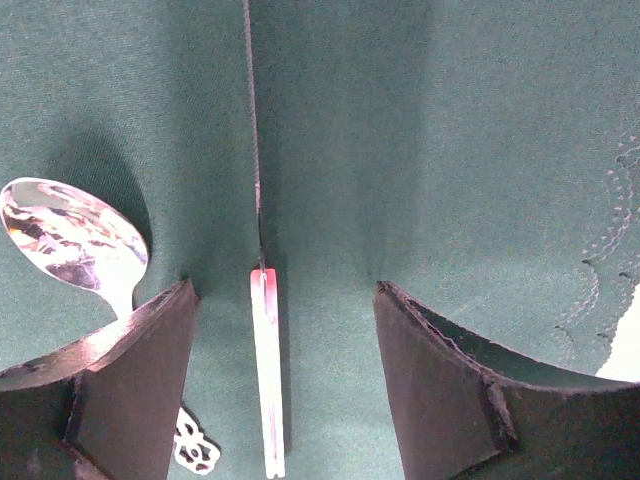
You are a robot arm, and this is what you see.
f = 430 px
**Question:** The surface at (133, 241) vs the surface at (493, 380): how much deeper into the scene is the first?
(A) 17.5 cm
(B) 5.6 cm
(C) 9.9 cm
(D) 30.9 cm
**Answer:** B

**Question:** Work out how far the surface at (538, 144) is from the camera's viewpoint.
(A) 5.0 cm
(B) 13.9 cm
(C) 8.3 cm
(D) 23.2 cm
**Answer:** B

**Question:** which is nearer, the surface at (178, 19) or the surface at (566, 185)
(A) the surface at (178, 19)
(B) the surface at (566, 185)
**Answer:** A

